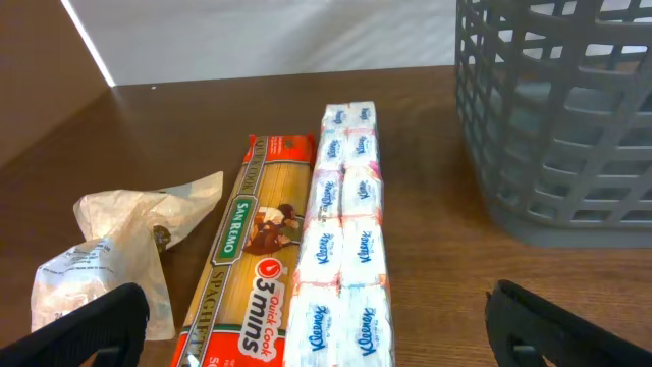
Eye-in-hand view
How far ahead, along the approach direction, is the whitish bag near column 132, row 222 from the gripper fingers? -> Looks like 0.164 m.
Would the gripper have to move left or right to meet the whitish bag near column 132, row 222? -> Left, that's it.
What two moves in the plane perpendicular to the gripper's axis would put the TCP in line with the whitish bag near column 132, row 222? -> You'd move 0.164 m to the left and 0.079 m down.
